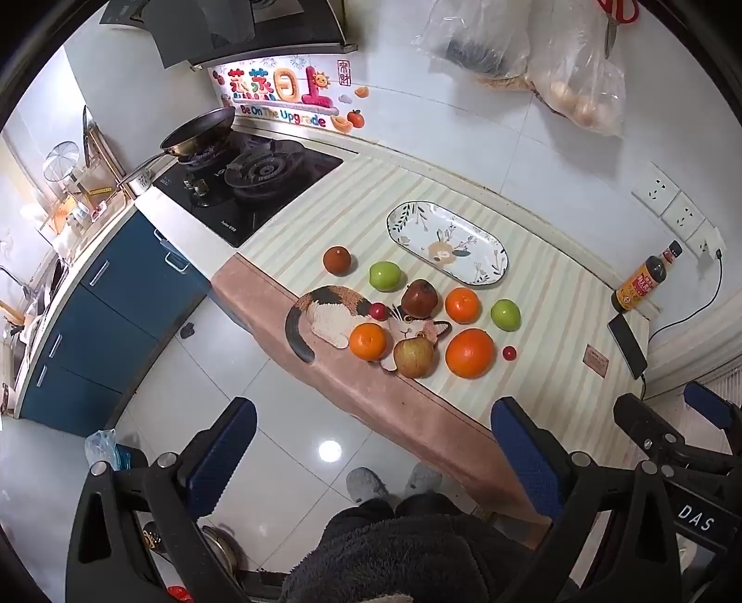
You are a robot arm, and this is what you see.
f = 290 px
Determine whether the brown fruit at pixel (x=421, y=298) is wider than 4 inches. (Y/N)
N
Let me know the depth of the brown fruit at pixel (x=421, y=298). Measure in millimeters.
roughly 477 millimeters
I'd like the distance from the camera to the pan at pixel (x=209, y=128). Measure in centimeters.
roughly 67.6 centimeters
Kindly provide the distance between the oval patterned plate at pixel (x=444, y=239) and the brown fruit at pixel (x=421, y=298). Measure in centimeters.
roughly 19.8 centimeters
